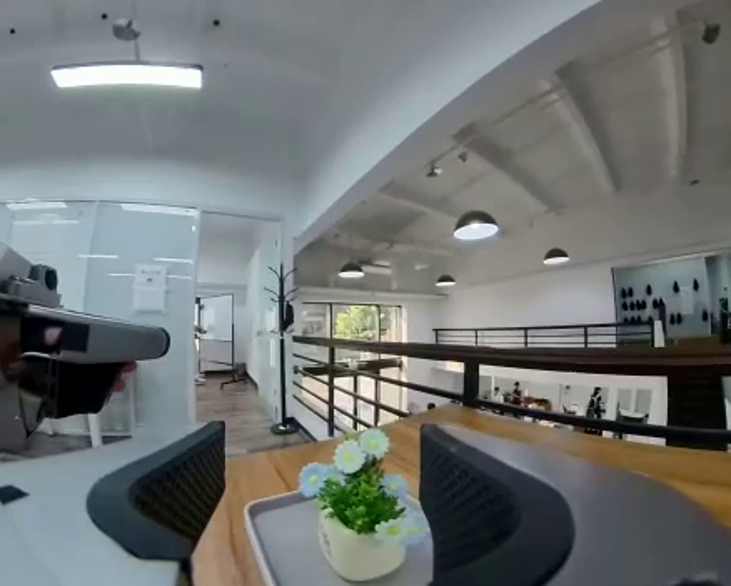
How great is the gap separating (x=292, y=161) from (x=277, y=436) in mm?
3158

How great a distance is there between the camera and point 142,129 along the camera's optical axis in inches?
73.23

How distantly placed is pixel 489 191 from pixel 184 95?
5067 millimetres

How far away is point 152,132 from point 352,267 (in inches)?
156.94

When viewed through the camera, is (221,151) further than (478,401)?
Yes

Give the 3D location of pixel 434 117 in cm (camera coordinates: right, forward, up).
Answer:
(38.0, 117.8, 89.5)

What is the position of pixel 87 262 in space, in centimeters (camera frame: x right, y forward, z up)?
(-256.9, 152.1, 33.9)

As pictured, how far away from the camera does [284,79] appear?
6.893 feet

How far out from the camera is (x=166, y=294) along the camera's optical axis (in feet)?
6.427

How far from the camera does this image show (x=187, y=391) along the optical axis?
1966 mm

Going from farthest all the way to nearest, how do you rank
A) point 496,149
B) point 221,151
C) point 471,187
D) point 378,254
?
point 378,254 > point 471,187 > point 496,149 > point 221,151

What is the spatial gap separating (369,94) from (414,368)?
7115 millimetres

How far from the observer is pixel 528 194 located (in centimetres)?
468.8

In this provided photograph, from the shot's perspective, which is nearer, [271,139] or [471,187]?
[271,139]

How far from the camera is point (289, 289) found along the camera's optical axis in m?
2.575

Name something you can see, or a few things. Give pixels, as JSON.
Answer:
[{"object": "flower", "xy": [361, 518]}]

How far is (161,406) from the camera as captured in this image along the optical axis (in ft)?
5.867

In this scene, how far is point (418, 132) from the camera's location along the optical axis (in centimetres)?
129.2
